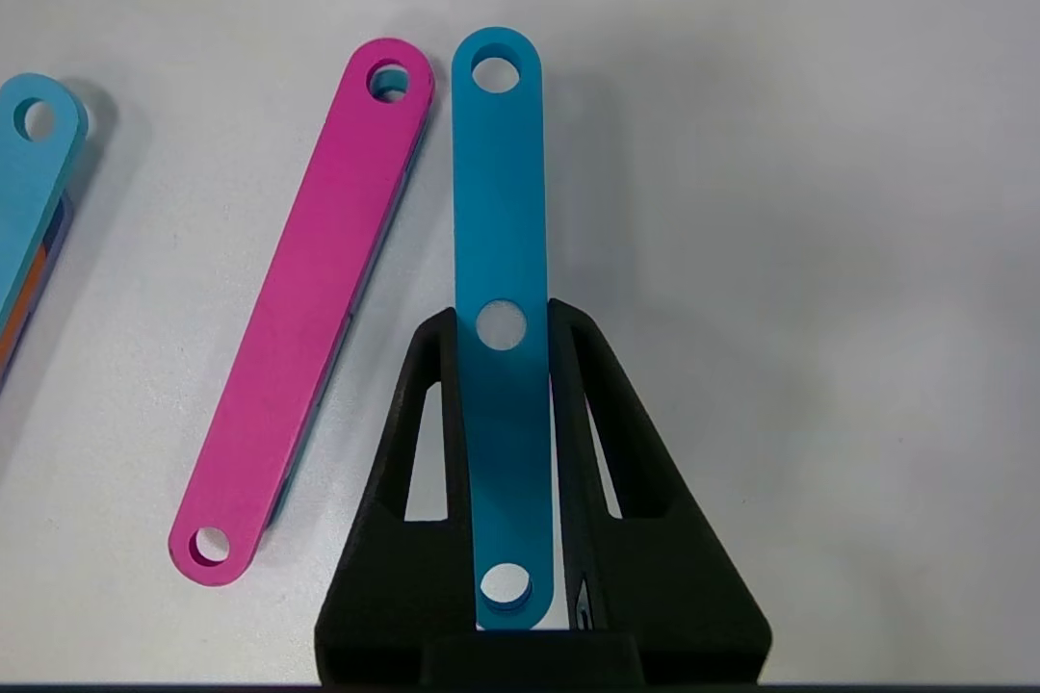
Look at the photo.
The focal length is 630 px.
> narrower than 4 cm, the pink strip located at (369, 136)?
Yep.
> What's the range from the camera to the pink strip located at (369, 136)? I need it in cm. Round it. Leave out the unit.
14
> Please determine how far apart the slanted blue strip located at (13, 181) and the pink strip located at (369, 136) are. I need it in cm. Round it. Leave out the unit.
8
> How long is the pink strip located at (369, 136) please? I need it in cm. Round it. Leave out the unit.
13
